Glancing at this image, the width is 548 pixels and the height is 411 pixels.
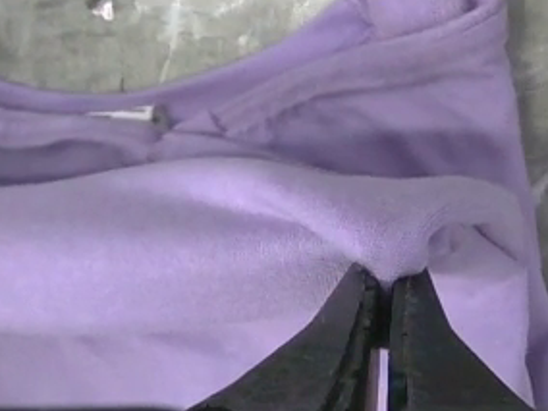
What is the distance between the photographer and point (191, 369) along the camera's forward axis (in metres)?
0.262

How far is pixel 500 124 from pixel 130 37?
0.126 metres

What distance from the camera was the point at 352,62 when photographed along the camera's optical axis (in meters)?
0.219

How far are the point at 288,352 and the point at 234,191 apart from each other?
0.297 ft

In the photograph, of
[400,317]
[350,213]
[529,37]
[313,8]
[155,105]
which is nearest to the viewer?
[400,317]

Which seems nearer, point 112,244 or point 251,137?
point 112,244

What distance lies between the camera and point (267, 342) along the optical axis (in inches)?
9.46

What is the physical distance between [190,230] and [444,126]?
0.076 meters

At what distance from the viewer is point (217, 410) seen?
0.267ft

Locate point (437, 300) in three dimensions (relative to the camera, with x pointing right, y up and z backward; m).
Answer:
(0.026, -0.015, -0.120)

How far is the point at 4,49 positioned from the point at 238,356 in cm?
13.5

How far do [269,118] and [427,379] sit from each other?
158mm

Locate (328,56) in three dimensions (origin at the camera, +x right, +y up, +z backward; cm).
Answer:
(1.6, 4.4, -22.5)

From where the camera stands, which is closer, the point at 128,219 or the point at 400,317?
the point at 400,317

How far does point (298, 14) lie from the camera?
0.230 m

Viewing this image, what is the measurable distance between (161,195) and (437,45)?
0.275ft

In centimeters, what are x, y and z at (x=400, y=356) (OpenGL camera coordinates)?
(1.6, -1.9, -9.6)

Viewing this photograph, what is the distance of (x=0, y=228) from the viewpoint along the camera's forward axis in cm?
23.0

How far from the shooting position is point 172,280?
193mm

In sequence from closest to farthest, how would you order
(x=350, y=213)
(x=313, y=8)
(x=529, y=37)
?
(x=350, y=213) → (x=529, y=37) → (x=313, y=8)

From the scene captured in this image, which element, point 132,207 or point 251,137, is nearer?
point 132,207

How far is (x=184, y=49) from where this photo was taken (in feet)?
0.824

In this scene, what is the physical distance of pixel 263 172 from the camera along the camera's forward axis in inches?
7.25
